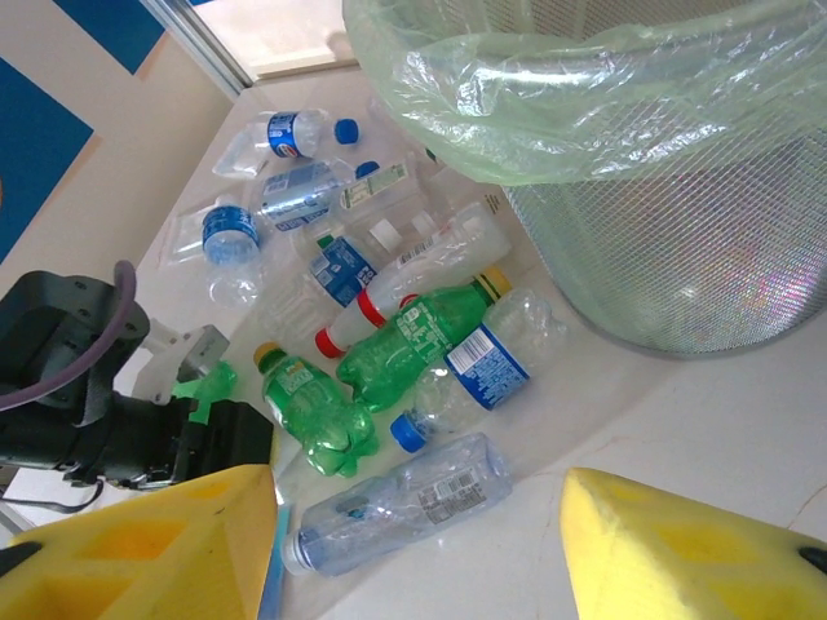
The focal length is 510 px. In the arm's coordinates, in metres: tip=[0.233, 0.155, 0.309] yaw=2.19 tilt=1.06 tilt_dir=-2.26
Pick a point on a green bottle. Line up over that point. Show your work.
Green bottle: at (334, 432)
Spot straight below the gripper: (606, 576)
Error right in the image ≈ -0.187 m
Error up in the image ≈ 0.105 m
Image right, in the arm's axes = (cos(yaw), sin(yaw)) = (cos(2.19), sin(2.19)) = (-0.580, 0.814)
Image up, in the arm's axes = (-sin(yaw), cos(yaw)) = (-0.814, -0.580)
Move = error right * image right + error up * image up = -0.187 * (-0.580, 0.814) + 0.105 * (-0.814, -0.580) = (0.023, -0.213) m
Goal = tip + move = (0.233, 0.155) + (0.023, -0.213) = (0.256, -0.058) m
Distance to move = sqrt(0.023^2 + (-0.213)^2) = 0.214 m
Lined up before moving (within 0.02 m)? 0.214 >= 0.02, so no
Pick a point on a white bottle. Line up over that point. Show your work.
White bottle: at (518, 341)
Spot straight below the gripper: (606, 576)
Error right in the image ≈ -0.030 m
Error up in the image ≈ 0.153 m
Image right, in the arm's axes = (cos(yaw), sin(yaw)) = (cos(2.19), sin(2.19)) = (-0.580, 0.814)
Image up, in the arm's axes = (-sin(yaw), cos(yaw)) = (-0.814, -0.580)
Move = error right * image right + error up * image up = -0.030 * (-0.580, 0.814) + 0.153 * (-0.814, -0.580) = (-0.107, -0.113) m
Goal = tip + move = (0.233, 0.155) + (-0.107, -0.113) = (0.126, 0.042) m
Distance to move = sqrt((-0.107)^2 + (-0.113)^2) = 0.156 m
Lined up before moving (within 0.02 m)? 0.156 >= 0.02, so no
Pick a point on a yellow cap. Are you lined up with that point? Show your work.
Yellow cap: at (492, 278)
Spot straight below the gripper: (606, 576)
Error right in the image ≈ -0.048 m
Error up in the image ≈ 0.219 m
Image right, in the arm's axes = (cos(yaw), sin(yaw)) = (cos(2.19), sin(2.19)) = (-0.580, 0.814)
Image up, in the arm's axes = (-sin(yaw), cos(yaw)) = (-0.814, -0.580)
Move = error right * image right + error up * image up = -0.048 * (-0.580, 0.814) + 0.219 * (-0.814, -0.580) = (-0.150, -0.166) m
Goal = tip + move = (0.233, 0.155) + (-0.150, -0.166) = (0.083, -0.011) m
Distance to move = sqrt((-0.150)^2 + (-0.166)^2) = 0.224 m
Lined up (within 0.02 m)? 0.224 >= 0.02, so no
